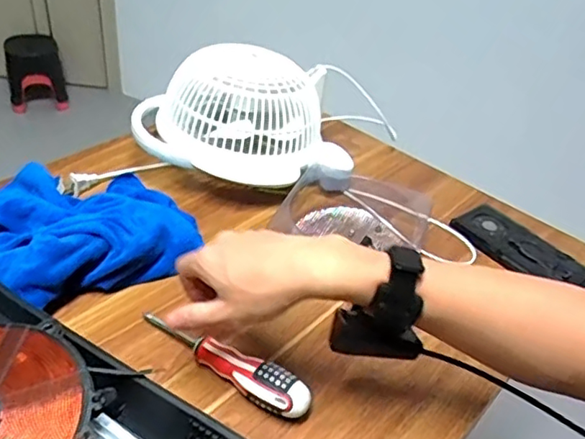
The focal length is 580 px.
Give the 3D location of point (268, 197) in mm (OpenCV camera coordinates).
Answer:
(-32, -30, 784)

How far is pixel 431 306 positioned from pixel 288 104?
1.305ft

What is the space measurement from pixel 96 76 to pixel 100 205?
220.0 centimetres

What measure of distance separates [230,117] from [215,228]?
0.451 feet

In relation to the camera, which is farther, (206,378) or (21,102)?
(21,102)

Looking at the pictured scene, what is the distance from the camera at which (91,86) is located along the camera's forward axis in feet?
8.53

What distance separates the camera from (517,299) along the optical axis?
0.40m

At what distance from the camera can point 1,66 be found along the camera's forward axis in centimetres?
259.5

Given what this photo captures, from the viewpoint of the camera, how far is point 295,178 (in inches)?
28.72

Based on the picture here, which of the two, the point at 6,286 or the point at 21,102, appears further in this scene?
the point at 21,102

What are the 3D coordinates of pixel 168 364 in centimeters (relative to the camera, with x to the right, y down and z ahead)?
(-11.4, 13.3, 53.1)

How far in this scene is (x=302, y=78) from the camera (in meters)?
0.79

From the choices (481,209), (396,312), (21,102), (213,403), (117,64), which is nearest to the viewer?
(396,312)

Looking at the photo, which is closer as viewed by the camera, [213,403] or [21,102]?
[213,403]

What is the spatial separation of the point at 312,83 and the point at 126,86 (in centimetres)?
195.2

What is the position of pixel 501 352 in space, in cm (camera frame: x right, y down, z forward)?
(15.0, 9.6, 41.2)

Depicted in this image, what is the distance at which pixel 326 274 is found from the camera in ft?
1.35

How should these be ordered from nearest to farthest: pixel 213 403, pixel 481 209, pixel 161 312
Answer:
1. pixel 213 403
2. pixel 161 312
3. pixel 481 209

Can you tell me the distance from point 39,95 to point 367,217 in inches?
81.15

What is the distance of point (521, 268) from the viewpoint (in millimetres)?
675

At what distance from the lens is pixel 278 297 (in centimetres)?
41.8

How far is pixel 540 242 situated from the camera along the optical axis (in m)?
0.71

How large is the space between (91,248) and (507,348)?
15.48 inches
